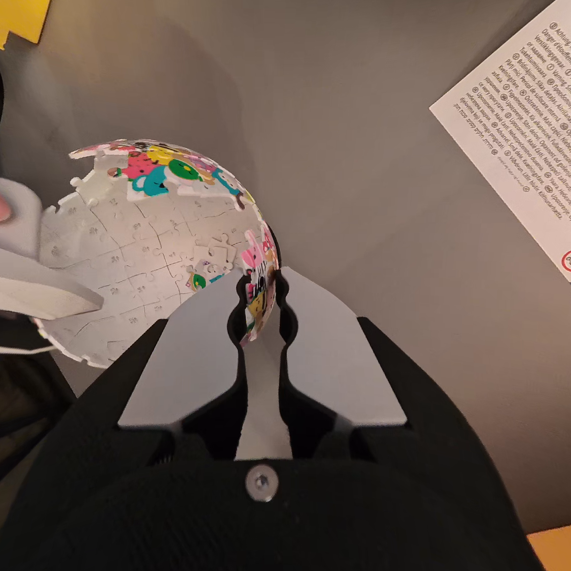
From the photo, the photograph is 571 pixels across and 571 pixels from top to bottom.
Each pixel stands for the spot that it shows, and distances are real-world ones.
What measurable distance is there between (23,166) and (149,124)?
19.3 cm

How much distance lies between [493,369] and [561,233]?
0.261 feet

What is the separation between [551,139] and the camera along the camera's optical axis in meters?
0.151

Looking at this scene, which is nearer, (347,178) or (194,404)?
(194,404)

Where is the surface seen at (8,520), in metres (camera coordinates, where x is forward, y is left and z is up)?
(0.045, 0.049, -0.041)

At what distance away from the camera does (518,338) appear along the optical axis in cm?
16.5

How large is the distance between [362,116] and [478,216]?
9.0cm

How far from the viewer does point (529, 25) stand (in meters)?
0.147

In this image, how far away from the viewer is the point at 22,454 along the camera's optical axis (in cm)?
30.7

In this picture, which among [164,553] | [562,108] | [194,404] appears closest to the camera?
[164,553]

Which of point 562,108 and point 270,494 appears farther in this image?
point 562,108

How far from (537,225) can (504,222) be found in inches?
0.56

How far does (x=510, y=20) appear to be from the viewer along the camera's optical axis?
152 mm

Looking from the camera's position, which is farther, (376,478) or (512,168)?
(512,168)

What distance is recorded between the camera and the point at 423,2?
6.38 inches

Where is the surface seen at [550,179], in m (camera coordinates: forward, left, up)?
(0.153, -0.132, 0.053)

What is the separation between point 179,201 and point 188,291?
72 mm

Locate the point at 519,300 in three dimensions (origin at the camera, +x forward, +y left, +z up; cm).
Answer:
(16.3, -12.5, -0.8)

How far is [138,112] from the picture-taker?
0.235 m

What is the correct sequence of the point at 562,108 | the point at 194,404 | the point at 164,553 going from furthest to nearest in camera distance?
1. the point at 562,108
2. the point at 194,404
3. the point at 164,553

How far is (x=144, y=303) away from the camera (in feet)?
0.587

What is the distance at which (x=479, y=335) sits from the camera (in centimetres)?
17.1

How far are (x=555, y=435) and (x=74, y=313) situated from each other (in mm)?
259
